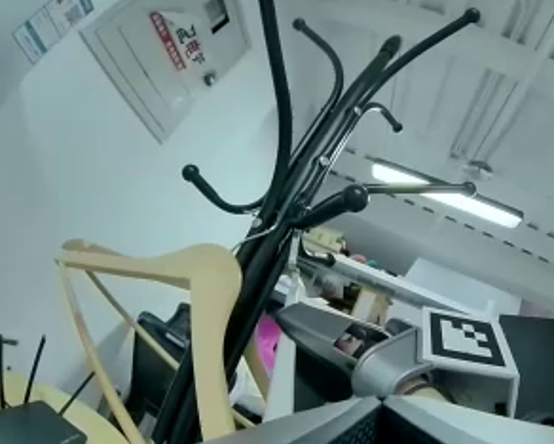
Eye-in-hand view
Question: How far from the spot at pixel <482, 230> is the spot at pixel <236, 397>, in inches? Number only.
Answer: 111.3

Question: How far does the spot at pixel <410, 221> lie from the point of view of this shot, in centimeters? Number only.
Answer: 286.6

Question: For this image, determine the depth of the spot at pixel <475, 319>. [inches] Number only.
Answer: 6.6

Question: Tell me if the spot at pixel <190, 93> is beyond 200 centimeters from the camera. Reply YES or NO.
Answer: NO

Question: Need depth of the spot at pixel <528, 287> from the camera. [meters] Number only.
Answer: 2.211

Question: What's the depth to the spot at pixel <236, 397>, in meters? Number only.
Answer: 1.348

